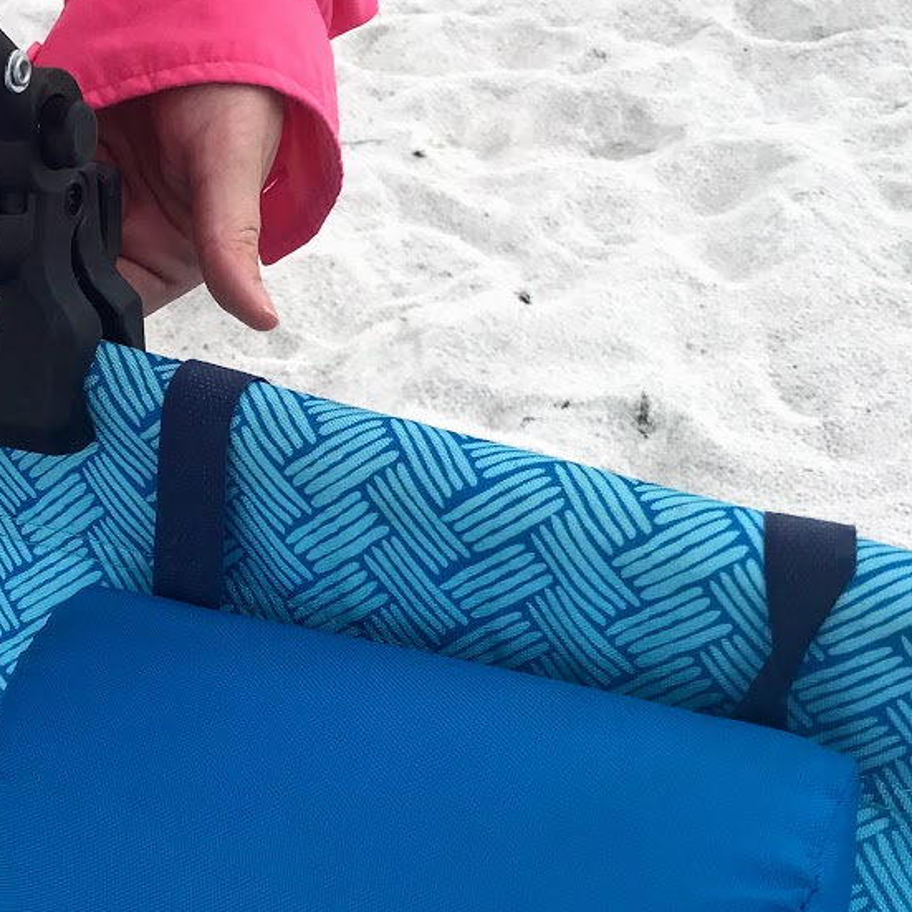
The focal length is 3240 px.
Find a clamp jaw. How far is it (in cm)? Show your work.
Pixel: (10, 264)
Edge pixels: (2, 442), (15, 47)
Apparent size = √((15 - 2)² + (442 - 47)²) = 395 px
Real size ≈ 12.0 cm
Depth = focal length · real size / apparent size = 3240 · 12.0 / 395 = 98.4 cm
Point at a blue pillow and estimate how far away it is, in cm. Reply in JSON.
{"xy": [427, 879], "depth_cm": 94.3}
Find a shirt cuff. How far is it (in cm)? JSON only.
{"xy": [216, 47], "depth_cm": 112.3}
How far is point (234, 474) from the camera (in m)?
1.013
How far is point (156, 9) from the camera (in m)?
1.134
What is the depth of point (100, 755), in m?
0.993
